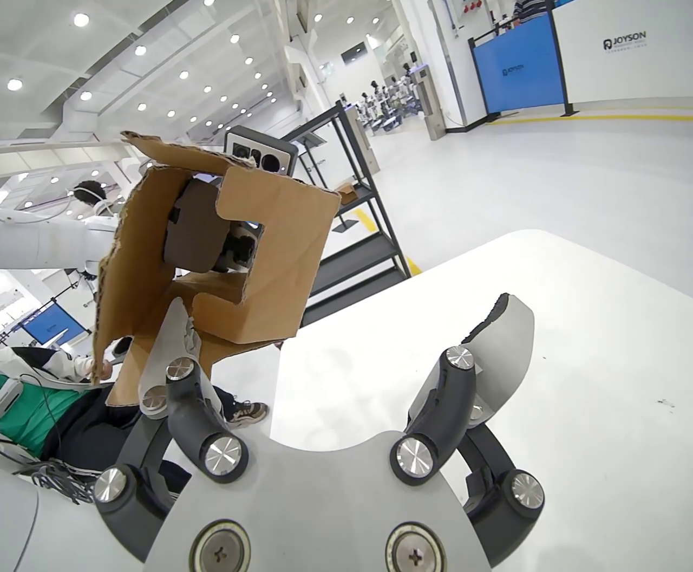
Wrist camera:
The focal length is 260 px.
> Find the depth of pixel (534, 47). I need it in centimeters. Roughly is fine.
256 centimeters.
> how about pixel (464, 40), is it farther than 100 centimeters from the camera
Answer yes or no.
Yes.
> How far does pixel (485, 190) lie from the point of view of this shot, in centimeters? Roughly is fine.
224 centimeters.
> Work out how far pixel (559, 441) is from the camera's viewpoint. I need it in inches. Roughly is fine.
9 inches.
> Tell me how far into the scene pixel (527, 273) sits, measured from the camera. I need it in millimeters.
422 millimeters.
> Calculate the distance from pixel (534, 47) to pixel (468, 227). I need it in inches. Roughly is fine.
102 inches.
